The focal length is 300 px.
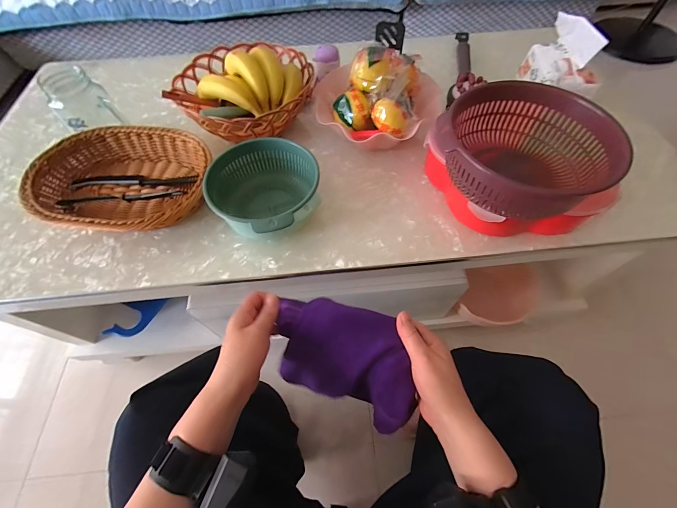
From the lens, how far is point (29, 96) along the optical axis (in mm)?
650

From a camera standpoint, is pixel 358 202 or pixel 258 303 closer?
pixel 258 303

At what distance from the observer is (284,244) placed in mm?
467

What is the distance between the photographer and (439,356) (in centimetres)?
32.4

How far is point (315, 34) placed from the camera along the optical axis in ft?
4.51

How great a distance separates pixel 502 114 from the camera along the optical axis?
1.498ft

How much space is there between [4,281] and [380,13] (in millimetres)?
1582

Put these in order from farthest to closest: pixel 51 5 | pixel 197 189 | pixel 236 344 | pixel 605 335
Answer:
pixel 51 5
pixel 605 335
pixel 197 189
pixel 236 344

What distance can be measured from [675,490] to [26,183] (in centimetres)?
160.3

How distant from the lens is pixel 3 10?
3.626 ft

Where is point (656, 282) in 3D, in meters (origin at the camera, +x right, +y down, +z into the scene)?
(0.763, 0.068, 0.728)

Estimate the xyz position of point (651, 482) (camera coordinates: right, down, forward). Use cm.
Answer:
(90.6, 66.2, 87.8)

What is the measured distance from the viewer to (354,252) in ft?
1.50

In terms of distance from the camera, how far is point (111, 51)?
4.415 ft

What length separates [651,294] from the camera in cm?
73.1

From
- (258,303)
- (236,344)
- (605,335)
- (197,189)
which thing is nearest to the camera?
(236,344)

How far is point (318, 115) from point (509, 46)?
52.9cm

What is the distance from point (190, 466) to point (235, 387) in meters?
0.07

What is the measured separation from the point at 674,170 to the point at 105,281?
0.90 metres

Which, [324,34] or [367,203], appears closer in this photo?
[367,203]

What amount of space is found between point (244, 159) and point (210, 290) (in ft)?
0.88

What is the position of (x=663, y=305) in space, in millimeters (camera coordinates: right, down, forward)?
(767, 123, 717)

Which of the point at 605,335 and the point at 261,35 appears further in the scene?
the point at 261,35
